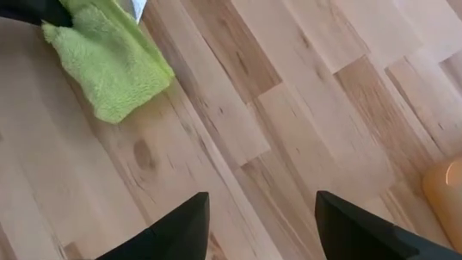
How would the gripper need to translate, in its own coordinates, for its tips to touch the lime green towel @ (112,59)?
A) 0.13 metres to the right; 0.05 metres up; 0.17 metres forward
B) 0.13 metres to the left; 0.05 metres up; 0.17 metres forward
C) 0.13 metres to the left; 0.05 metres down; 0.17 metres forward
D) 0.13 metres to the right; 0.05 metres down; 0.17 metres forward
B
